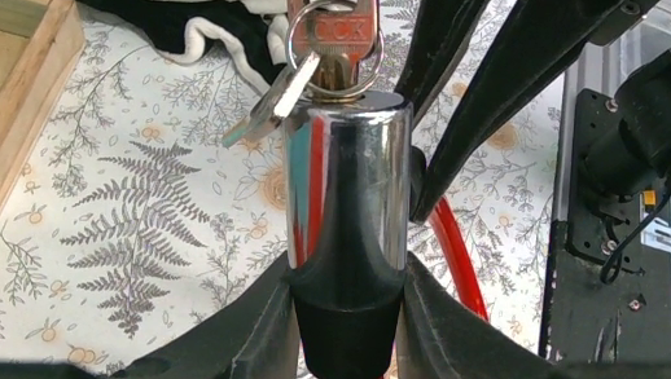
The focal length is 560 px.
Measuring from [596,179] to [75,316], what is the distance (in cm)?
45.2

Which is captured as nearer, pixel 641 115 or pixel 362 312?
pixel 362 312

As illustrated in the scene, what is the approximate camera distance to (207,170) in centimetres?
45.9

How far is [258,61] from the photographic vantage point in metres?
0.500

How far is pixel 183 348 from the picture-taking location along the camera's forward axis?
0.274ft

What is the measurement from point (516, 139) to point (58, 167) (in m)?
0.406

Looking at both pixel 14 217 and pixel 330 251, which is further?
pixel 14 217

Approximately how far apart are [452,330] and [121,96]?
0.444 m

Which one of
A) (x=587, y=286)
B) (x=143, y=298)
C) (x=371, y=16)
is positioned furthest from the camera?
(x=587, y=286)

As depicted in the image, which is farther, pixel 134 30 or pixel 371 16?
pixel 134 30

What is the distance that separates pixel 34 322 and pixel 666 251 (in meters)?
0.532

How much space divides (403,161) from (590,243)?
44.5 cm

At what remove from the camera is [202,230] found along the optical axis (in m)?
0.433

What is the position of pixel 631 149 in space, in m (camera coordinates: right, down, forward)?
(0.260, -0.035, 0.476)

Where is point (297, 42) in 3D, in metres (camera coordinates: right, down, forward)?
(-0.007, -0.027, 0.102)

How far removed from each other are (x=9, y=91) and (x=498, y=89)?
377 millimetres

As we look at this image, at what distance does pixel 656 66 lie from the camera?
16.92 inches

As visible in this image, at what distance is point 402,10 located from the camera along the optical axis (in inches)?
23.35

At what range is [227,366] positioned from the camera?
0.075 metres

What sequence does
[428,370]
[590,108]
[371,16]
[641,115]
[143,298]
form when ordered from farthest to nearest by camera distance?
1. [590,108]
2. [641,115]
3. [143,298]
4. [371,16]
5. [428,370]

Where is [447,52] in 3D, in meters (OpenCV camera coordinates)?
(0.028, -0.034, 0.136)

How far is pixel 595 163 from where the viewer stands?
0.512m

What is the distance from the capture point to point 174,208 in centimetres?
43.7
